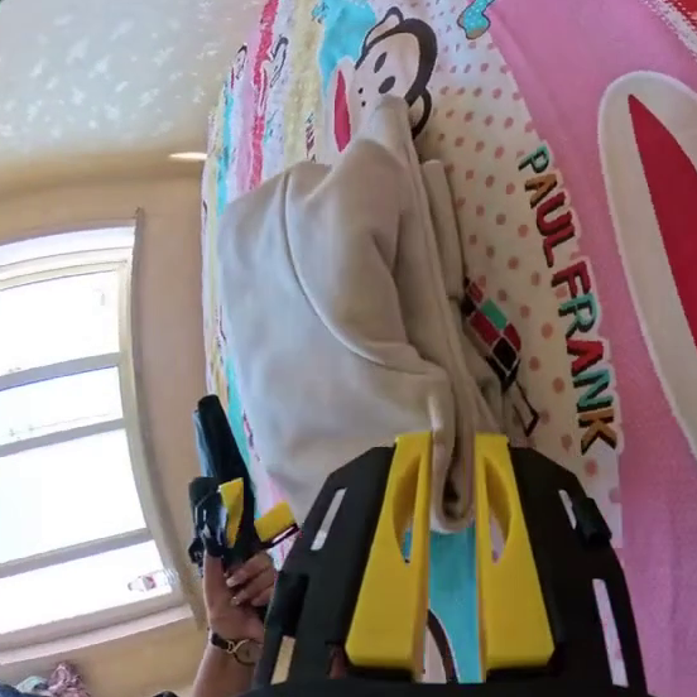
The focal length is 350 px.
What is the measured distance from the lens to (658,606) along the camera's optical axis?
0.069 metres

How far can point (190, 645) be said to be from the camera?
91.5cm

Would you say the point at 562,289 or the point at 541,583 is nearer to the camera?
the point at 541,583

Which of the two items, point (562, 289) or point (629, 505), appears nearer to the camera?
point (629, 505)

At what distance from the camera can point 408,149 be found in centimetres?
18.8

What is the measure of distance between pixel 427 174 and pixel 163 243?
4.334 feet

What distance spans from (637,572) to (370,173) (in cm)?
21.6

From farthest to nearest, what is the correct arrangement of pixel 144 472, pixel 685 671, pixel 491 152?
pixel 144 472
pixel 491 152
pixel 685 671

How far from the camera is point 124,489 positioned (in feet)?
3.721

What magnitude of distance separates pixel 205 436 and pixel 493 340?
0.705m

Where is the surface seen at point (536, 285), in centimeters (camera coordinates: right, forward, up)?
(7.8, 13.8, 3.0)

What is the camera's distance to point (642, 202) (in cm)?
9.4

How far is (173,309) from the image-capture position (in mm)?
1212

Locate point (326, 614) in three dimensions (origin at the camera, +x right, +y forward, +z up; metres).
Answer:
(-0.007, 0.056, -0.050)

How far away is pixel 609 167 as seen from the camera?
0.346 ft

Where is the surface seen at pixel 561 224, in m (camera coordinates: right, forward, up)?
(0.082, 0.126, 0.056)

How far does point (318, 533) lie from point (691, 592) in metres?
0.129

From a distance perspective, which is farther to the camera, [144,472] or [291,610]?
[144,472]

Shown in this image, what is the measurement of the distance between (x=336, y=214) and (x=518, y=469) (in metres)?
0.141

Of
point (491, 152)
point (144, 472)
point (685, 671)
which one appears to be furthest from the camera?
point (144, 472)

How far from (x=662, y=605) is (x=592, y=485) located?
0.186ft

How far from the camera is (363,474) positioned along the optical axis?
3.71 inches

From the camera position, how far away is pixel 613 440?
10.2 cm
